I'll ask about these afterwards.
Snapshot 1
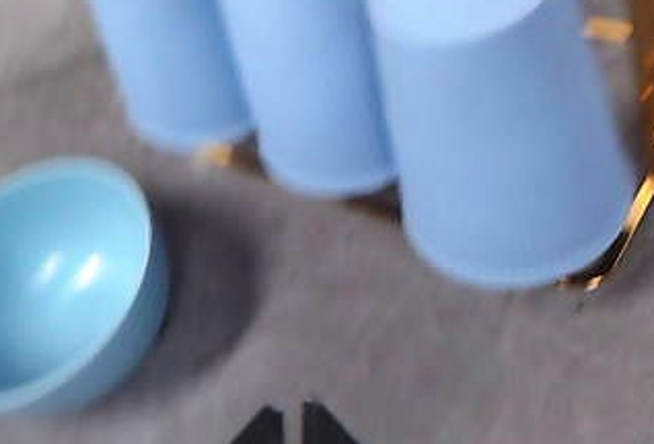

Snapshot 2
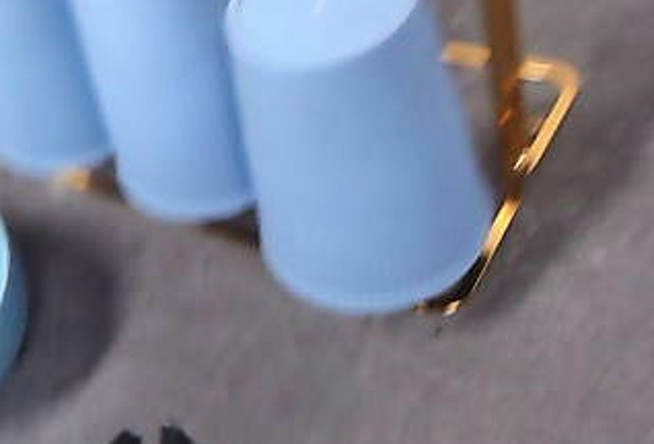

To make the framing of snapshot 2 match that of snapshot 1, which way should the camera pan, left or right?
Left.
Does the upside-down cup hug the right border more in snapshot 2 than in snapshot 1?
No.
